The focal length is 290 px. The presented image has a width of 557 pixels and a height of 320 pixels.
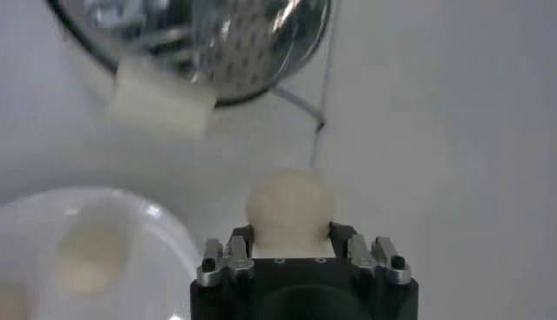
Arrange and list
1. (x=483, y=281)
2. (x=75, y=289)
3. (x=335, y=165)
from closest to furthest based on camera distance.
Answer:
(x=75, y=289) < (x=335, y=165) < (x=483, y=281)

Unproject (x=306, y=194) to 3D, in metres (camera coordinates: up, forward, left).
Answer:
(-0.027, 0.230, -0.022)

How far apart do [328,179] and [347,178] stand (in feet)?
0.153

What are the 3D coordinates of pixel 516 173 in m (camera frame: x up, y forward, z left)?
(-0.044, 0.896, -0.755)

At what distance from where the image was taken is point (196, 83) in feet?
0.865

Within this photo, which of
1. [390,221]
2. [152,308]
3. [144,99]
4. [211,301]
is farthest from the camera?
[390,221]

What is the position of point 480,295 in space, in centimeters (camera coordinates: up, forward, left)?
(-36.9, 76.7, -55.4)

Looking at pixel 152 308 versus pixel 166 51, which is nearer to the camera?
pixel 166 51

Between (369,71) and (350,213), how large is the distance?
31.9 cm

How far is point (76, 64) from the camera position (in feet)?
1.268

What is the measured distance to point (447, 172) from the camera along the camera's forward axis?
75.6cm

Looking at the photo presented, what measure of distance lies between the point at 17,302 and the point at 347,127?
57.3 cm

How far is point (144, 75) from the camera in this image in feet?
0.784

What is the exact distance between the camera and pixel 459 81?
2.728 feet

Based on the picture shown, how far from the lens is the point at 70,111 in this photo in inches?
14.85

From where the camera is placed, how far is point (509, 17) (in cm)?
84.2

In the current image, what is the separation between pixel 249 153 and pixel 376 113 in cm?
32.8

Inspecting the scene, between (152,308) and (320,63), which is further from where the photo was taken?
(320,63)

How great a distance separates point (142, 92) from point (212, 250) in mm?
151

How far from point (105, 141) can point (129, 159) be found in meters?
0.037

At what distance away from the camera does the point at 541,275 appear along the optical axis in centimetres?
90.4

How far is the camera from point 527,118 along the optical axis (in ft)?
2.734

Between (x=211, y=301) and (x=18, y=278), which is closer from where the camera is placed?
(x=211, y=301)
